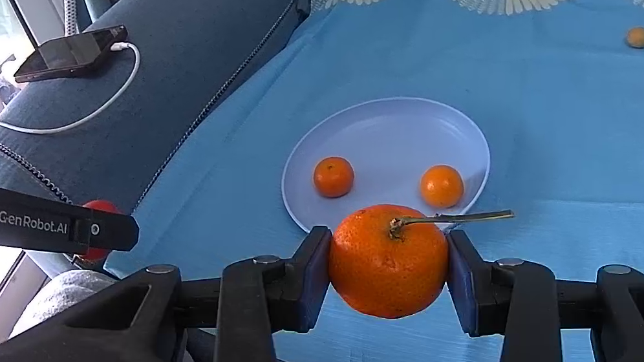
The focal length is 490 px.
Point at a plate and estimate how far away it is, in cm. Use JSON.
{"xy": [389, 140], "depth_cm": 49.8}
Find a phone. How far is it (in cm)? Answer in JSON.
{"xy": [73, 55], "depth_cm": 44.3}
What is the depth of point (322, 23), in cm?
70.2
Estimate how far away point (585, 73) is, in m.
0.530
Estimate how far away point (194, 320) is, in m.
0.086
